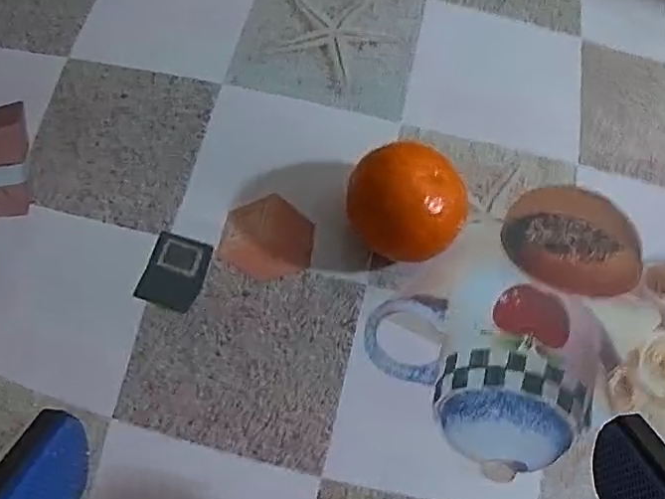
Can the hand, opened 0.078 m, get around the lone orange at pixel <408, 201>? Yes.
